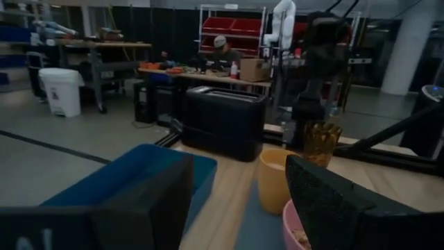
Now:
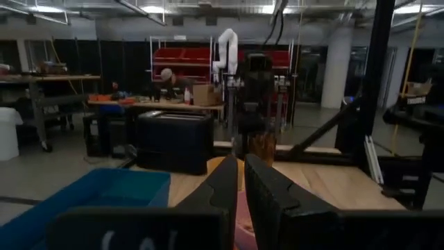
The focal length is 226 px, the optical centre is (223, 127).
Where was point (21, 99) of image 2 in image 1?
[83, 63]
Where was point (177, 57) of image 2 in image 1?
[226, 27]
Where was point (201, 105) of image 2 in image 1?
[247, 80]
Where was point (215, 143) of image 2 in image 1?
[264, 127]
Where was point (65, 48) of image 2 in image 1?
[121, 15]
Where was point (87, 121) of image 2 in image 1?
[137, 87]
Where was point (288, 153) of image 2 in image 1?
[350, 148]
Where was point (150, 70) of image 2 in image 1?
[199, 40]
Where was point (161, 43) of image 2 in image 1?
[212, 12]
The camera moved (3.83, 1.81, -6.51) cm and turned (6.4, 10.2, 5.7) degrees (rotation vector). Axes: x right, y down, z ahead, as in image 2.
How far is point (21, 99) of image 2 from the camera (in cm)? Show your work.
Match in image 1: (83, 63)
Lens distortion: small
Corrected for the turn = (83, 63) rotated by (-6.4, -10.2, -5.7) degrees = (19, 100)
Parallax in x = 19 - 21 = -2 px, too small to triangulate
Depth by eye ~ 329.1 cm
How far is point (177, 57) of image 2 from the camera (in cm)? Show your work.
Match in image 1: (226, 27)
Lens distortion: small
Corrected for the turn = (226, 27) rotated by (-6.4, -10.2, -5.7) degrees = (178, 57)
Parallax in x = 178 - 177 = 1 px, too small to triangulate
Depth by eye ~ 465.5 cm
